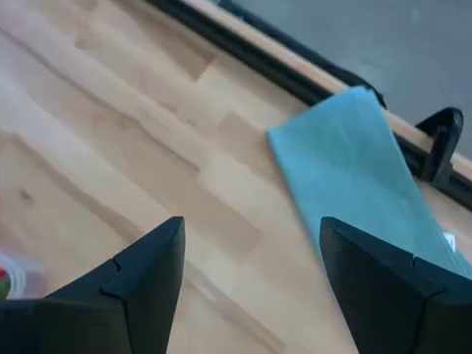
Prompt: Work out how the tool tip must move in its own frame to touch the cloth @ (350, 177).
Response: right 11.4 centimetres, down 6.3 centimetres and forward 21.5 centimetres

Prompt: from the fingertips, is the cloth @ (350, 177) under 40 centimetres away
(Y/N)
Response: Y

